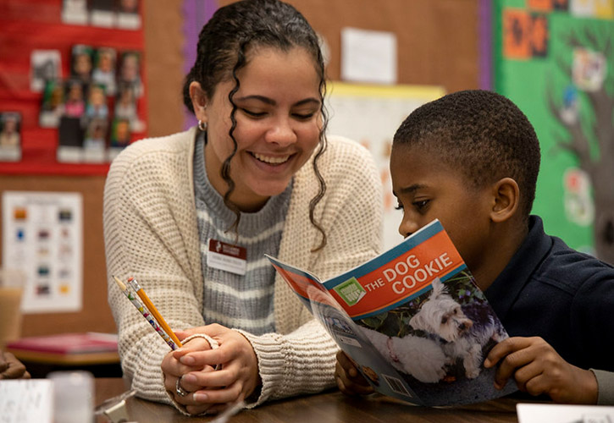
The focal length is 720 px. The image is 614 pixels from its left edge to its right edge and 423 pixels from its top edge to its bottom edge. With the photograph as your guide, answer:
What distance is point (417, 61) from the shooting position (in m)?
2.79

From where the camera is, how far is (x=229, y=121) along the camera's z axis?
1265 mm

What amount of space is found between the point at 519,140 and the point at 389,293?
0.40 metres

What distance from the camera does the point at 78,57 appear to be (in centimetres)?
227

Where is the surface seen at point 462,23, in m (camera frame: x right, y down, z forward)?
(0.61, -0.74, 2.86)

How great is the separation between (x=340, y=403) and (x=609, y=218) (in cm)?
243

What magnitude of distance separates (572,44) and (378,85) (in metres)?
0.92

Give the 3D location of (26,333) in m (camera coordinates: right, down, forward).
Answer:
(-0.84, 0.37, 2.18)

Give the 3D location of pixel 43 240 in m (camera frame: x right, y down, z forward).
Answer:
(-0.81, 0.09, 2.24)

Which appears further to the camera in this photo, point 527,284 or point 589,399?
point 527,284

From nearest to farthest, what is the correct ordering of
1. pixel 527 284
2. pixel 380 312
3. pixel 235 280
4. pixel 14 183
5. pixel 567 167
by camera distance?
pixel 380 312 < pixel 527 284 < pixel 235 280 < pixel 14 183 < pixel 567 167

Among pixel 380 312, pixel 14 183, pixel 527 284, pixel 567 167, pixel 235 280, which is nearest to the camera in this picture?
pixel 380 312

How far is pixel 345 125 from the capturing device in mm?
2680

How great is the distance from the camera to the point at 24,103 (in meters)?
2.20

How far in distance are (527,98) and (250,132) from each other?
1.99m

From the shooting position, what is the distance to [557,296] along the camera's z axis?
98 centimetres

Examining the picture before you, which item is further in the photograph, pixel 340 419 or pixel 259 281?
pixel 259 281

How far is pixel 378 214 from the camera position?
1410 millimetres

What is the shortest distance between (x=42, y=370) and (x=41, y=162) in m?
0.74

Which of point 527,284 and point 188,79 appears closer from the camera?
point 527,284

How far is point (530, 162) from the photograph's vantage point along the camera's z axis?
1.09 meters

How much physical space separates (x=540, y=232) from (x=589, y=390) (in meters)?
0.27

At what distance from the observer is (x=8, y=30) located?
217 centimetres
